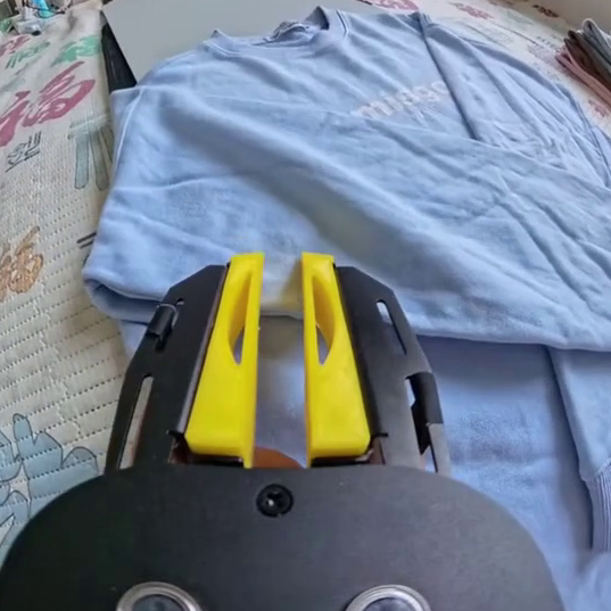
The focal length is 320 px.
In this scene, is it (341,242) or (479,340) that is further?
(341,242)

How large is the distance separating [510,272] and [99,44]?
0.94 meters

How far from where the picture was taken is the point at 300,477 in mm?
56

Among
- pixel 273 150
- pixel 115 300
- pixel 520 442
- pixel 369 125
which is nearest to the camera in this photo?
pixel 520 442

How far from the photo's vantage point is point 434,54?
388 mm

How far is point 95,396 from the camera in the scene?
213mm

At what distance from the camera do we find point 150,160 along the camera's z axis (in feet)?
0.90

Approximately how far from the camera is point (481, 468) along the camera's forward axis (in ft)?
0.60

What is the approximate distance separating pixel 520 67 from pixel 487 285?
0.49 metres

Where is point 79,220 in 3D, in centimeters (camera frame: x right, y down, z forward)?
(-23.5, -8.1, 27.1)

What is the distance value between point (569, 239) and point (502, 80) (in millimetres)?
300

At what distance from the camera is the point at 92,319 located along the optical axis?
0.769ft

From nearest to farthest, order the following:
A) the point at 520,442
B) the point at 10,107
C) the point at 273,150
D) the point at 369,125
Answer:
1. the point at 520,442
2. the point at 273,150
3. the point at 369,125
4. the point at 10,107

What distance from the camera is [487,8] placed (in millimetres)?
704

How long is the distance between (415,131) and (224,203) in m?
0.22

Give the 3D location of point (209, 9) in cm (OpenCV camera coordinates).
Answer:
(-21.7, -68.2, 51.1)

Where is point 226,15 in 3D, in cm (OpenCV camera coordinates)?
(-16.3, -61.8, 48.7)

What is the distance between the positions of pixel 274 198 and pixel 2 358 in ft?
0.98

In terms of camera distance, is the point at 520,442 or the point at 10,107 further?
the point at 10,107

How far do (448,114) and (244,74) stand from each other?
0.921 ft

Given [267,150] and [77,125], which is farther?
[77,125]

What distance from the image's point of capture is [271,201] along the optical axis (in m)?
0.26

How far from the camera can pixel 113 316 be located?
0.737ft
